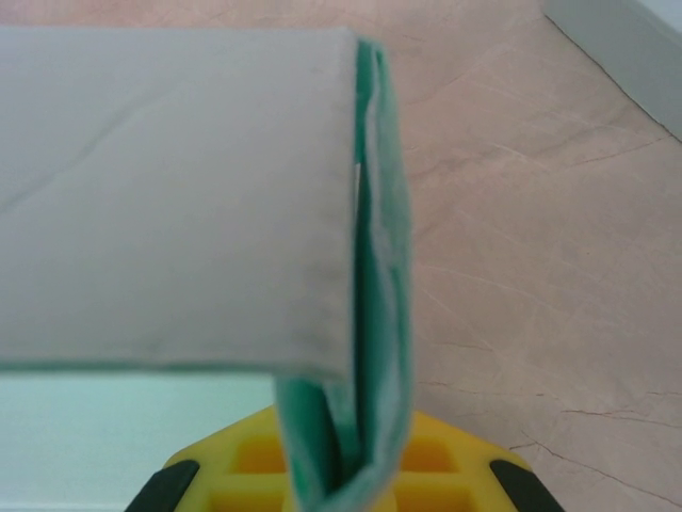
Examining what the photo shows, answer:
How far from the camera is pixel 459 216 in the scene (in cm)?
18.7

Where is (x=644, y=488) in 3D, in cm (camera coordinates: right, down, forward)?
(10.3, 7.7, 13.9)

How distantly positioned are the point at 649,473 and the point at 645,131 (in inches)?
4.93

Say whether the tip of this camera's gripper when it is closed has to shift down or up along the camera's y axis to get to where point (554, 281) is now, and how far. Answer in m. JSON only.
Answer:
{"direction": "up", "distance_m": 0.026}

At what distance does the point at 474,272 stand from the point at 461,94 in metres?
0.087

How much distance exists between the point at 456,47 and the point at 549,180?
0.279 feet

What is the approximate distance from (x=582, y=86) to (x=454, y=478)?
182mm

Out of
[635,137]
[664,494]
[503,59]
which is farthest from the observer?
[503,59]

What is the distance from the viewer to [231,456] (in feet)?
0.212

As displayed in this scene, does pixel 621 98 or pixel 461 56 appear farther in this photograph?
pixel 461 56

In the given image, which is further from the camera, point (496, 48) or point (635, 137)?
point (496, 48)

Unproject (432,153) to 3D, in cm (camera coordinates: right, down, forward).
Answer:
(4.6, -5.0, 19.9)

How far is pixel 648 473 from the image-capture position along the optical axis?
0.139 metres

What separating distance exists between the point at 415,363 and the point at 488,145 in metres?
0.103

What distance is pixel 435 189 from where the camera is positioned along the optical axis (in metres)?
0.194

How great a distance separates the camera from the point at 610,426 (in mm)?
146

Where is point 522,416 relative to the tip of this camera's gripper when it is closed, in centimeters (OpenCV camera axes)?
(7.0, 2.5, 6.5)

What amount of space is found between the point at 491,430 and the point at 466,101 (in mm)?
146

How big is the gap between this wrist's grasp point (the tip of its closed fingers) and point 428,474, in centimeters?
3.6

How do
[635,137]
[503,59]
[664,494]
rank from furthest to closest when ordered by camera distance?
[503,59] → [635,137] → [664,494]

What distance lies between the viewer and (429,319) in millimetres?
181

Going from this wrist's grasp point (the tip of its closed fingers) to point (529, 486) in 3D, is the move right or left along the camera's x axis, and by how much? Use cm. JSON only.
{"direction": "right", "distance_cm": 2.5}

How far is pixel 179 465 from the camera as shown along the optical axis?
0.062m

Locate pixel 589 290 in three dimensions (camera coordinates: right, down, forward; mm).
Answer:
(97, 13, 159)

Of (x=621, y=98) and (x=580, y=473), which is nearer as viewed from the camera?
(x=580, y=473)

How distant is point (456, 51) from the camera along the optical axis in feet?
0.678

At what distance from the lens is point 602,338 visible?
0.503 ft
